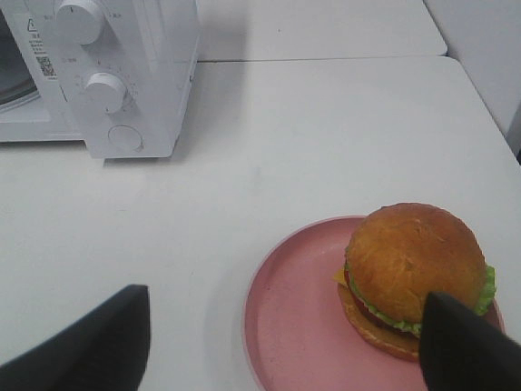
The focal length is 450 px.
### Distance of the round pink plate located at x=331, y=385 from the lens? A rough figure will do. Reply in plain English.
The round pink plate lies at roughly 14in from the camera.

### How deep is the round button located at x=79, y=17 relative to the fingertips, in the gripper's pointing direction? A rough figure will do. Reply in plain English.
The round button located at x=79, y=17 lies ahead of the gripper tips, along the gripper axis, by 13in.

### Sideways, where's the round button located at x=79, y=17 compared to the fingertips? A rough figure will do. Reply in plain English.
The TCP must translate sideways to align with the round button located at x=79, y=17, by 7in left.

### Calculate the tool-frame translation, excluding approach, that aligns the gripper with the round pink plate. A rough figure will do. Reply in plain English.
To face the round pink plate head-on, the hand should translate 1in right and 7in down.

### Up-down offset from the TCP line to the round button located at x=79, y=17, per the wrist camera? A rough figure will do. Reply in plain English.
In the tool frame, the up-or-down offset from the tool line to the round button located at x=79, y=17 is 3in up.

